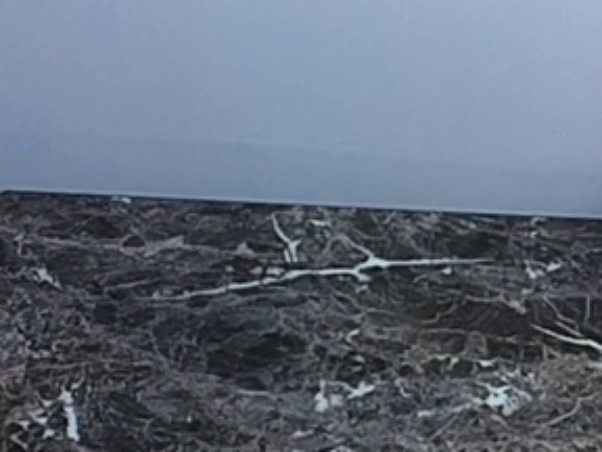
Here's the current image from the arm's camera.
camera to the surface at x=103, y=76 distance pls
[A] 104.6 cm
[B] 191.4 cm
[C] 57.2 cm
C
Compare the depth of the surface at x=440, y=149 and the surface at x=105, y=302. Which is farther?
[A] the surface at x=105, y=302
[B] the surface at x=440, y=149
B
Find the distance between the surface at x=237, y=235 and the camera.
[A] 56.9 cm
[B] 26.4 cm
A
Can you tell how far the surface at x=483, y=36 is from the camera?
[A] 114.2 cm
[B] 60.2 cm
B
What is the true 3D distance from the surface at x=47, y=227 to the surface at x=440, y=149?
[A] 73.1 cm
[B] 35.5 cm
B
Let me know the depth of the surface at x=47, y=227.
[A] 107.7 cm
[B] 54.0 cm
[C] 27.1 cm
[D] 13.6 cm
B
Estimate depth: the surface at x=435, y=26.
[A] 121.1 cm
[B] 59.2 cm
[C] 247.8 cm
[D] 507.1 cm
B
